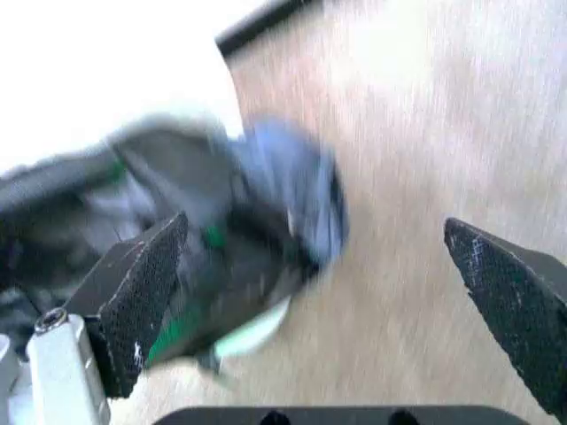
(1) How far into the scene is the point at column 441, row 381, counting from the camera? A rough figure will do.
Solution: 342 millimeters
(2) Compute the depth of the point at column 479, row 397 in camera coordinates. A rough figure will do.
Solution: 326 millimeters
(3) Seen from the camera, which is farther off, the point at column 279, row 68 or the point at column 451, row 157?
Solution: the point at column 279, row 68
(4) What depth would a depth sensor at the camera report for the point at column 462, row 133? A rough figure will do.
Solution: 408 millimeters
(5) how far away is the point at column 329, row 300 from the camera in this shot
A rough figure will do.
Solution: 414 millimeters
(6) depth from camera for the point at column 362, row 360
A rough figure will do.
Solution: 378 millimeters
